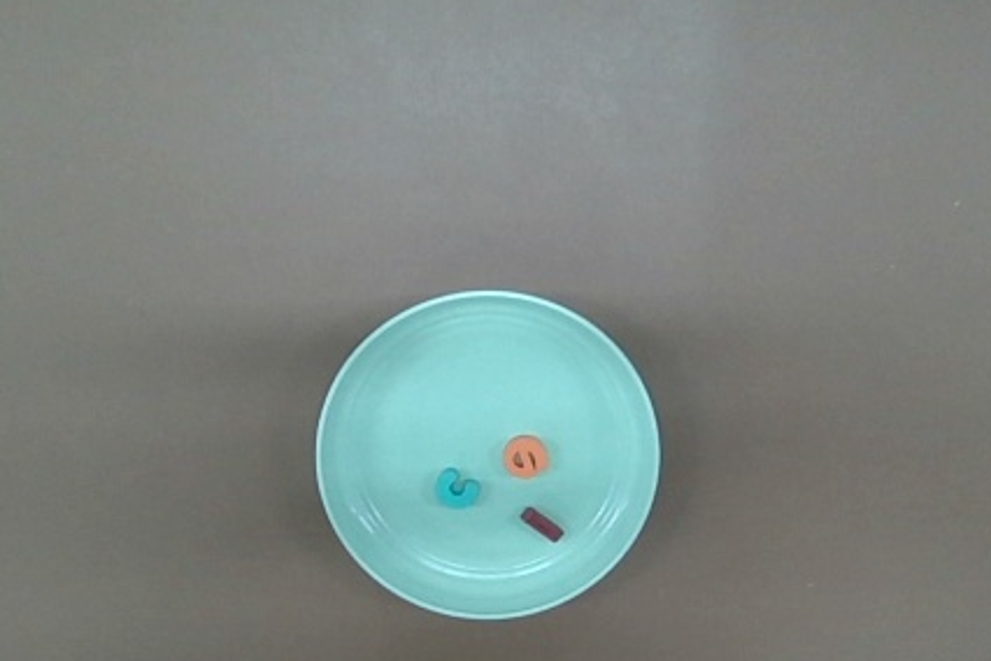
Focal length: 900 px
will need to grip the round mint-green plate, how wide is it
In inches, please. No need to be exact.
8 in
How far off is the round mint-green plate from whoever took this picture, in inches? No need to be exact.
21 in
